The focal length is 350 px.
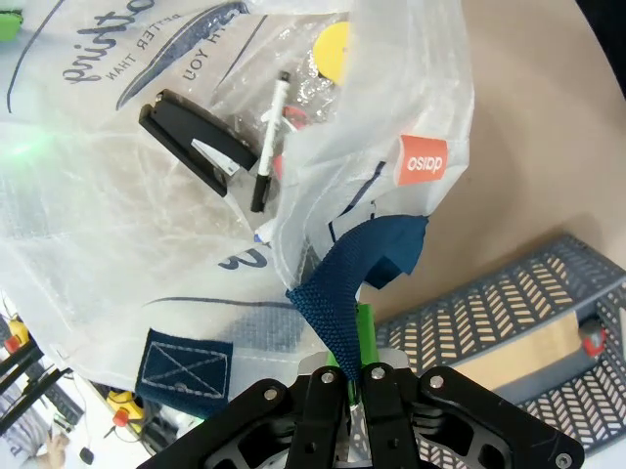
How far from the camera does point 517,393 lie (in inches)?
15.44

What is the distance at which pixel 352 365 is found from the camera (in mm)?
108

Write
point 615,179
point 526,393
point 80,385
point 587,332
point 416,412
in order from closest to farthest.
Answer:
point 416,412 < point 615,179 < point 587,332 < point 526,393 < point 80,385

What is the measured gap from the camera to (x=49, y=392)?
802 millimetres

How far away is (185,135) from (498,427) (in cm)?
30.4

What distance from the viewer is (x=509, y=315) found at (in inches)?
10.63

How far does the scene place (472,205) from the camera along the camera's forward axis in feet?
1.087

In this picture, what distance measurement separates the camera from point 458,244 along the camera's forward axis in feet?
1.141

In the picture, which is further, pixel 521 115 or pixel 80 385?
pixel 80 385

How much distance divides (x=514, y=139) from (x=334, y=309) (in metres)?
0.290

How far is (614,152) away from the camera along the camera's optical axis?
0.891 feet

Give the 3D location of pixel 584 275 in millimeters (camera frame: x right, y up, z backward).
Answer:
(232, -29, -243)

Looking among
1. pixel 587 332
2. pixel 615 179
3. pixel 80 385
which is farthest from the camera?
pixel 80 385

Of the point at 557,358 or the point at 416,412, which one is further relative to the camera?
the point at 557,358

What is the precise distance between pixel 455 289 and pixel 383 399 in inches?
12.03

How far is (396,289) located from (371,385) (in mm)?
291

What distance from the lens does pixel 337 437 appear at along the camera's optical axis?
0.080m

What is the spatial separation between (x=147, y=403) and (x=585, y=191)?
91.8 centimetres

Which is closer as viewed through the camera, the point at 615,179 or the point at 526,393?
the point at 615,179

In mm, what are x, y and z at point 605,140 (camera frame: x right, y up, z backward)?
(305, 106, -271)

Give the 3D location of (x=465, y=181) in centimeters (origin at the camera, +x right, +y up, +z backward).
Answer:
(14.8, 5.9, -32.5)

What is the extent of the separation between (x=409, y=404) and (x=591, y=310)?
39.2cm

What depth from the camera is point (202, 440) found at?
79 mm
